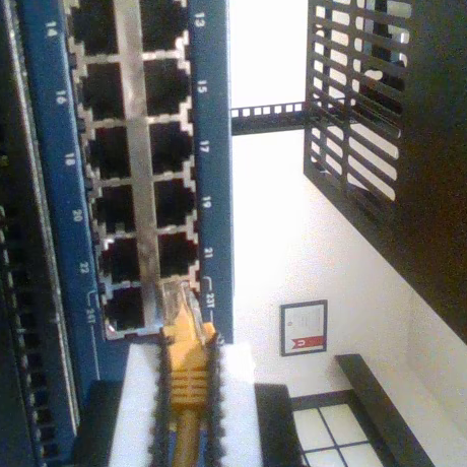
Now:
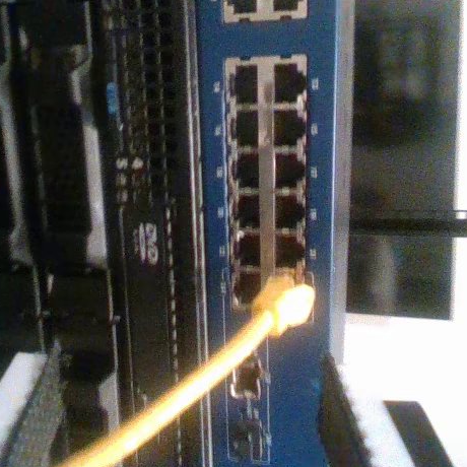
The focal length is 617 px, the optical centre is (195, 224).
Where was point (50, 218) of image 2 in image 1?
out of view
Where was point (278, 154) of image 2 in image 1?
[154, 126]
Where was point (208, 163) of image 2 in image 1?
[51, 149]
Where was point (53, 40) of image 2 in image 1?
out of view
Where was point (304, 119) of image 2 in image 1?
[187, 72]
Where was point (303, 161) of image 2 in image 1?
[189, 133]
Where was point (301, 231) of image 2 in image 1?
[191, 227]
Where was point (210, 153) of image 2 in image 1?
[52, 133]
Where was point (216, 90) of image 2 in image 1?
[52, 34]
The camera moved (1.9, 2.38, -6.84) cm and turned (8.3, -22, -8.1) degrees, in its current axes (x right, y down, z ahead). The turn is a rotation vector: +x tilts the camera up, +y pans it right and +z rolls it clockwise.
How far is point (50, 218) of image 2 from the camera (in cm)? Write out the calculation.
Same point in image 1: out of view, so can't triangulate
Depth: about 21.6 cm
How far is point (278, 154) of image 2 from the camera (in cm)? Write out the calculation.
Same point in image 1: (154, 126)
Lens distortion: small
Without the rotation = (154, 126) rotated by (-8.3, 22, 8.1) degrees = (405, 227)
Shift in x = 405 - 278 = 127 px
Pixels from centre = 405 - 195 = 210 px
Depth = (focal length * move right - pixels from centre * move ahead) / shift = (617 * 1.9 - 210 * (-6.84)) / 127 = (1172.3 - (-1436.4)) / 127 = 2608.7 / 127 = 20.5 cm
